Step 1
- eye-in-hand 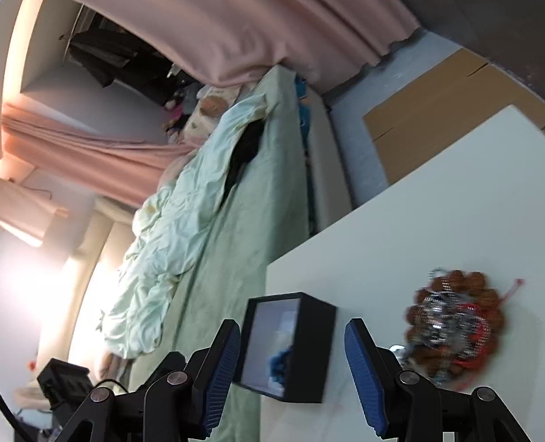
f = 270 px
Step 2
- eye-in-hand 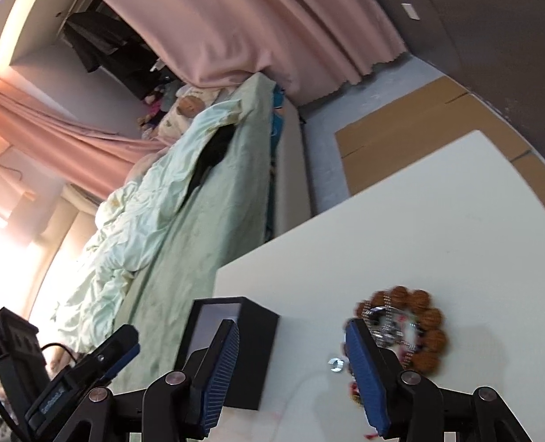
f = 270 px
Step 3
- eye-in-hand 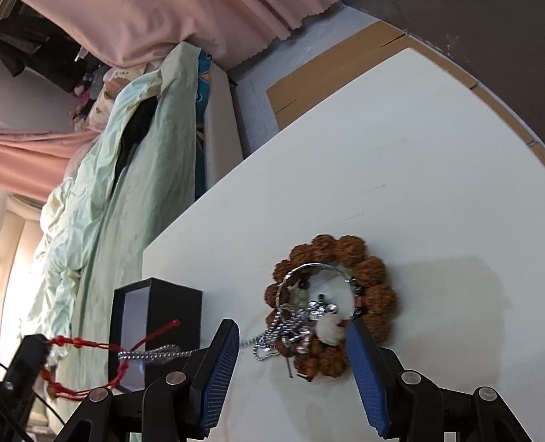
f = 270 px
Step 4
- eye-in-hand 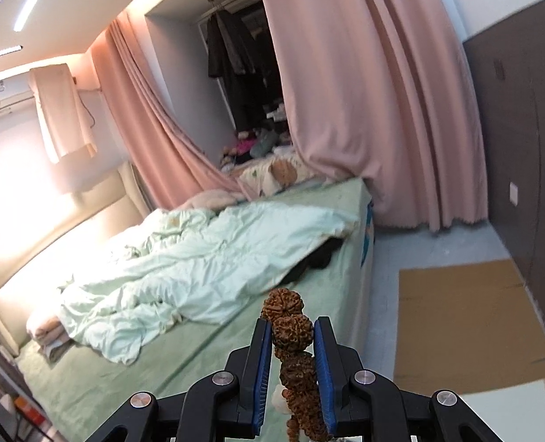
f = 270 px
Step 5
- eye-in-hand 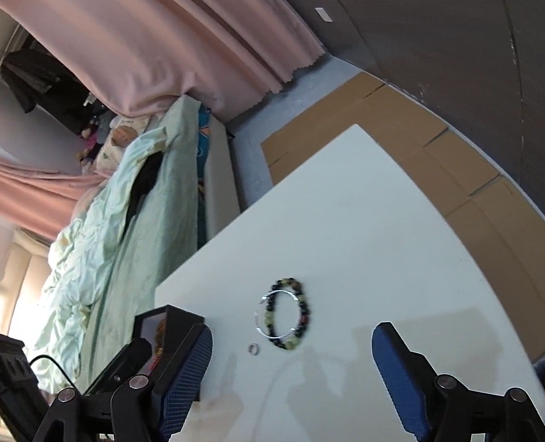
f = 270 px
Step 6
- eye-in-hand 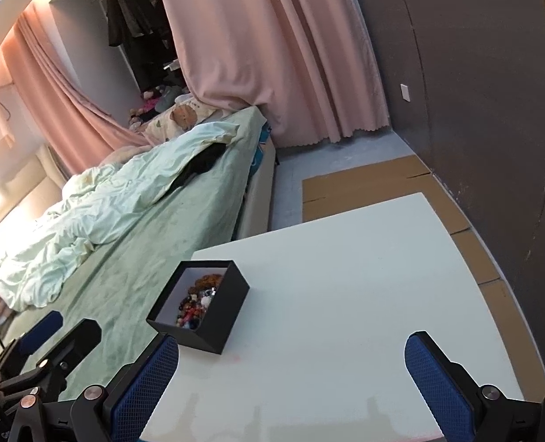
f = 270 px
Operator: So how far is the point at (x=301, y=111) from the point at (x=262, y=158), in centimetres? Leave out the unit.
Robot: 54.9
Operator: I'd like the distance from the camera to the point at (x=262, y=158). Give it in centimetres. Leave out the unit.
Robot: 134.2
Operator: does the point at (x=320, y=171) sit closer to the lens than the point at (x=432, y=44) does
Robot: no
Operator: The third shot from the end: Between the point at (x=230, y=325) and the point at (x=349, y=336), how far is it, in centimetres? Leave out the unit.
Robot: 33.7
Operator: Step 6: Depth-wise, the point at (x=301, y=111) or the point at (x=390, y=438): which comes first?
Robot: point at (x=390, y=438)
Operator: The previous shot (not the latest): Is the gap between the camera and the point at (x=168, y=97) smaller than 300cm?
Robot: yes
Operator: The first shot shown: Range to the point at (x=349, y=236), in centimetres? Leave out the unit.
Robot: 33.5
